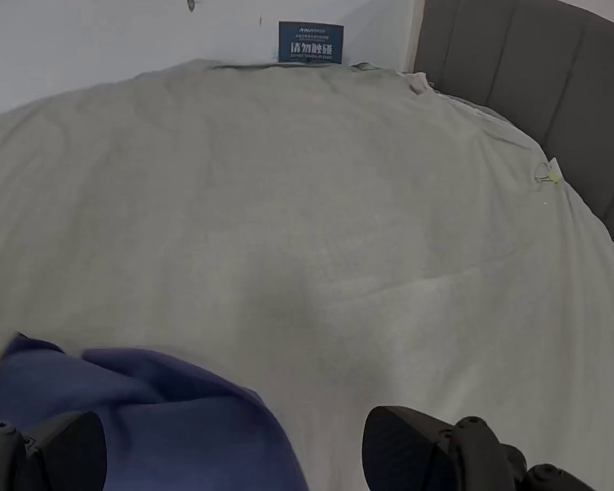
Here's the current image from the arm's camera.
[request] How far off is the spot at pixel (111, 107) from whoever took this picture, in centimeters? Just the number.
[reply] 42.2
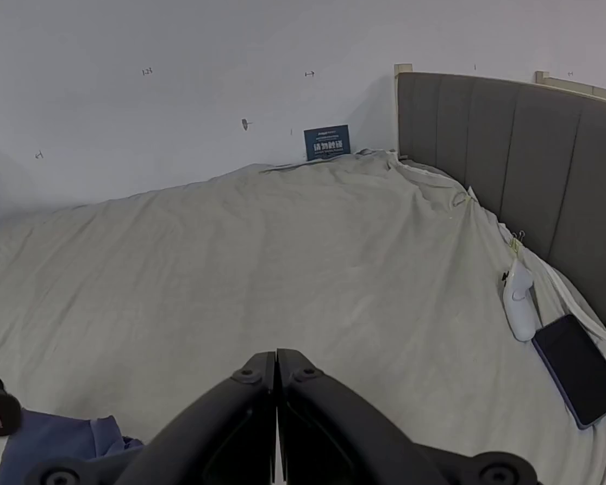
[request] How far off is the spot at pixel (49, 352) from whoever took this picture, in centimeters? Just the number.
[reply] 40.9
